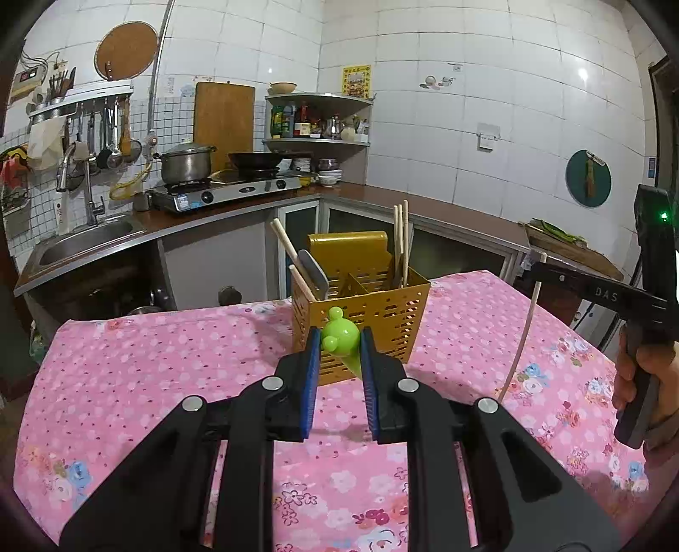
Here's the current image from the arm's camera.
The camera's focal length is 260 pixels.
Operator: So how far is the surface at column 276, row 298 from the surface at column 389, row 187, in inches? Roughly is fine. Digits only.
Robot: 43
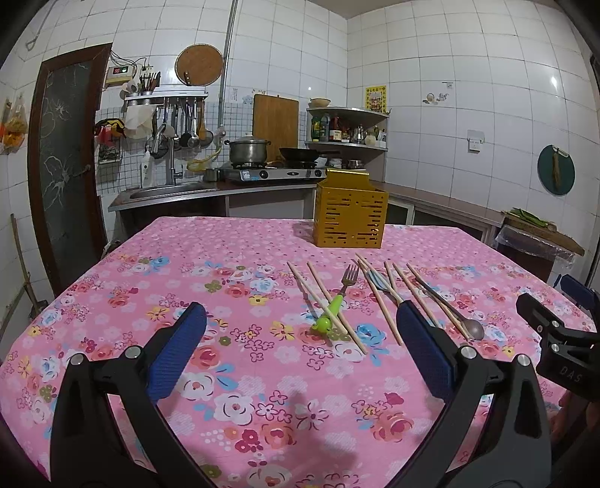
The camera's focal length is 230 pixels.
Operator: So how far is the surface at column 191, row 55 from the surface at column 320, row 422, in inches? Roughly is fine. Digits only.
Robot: 76
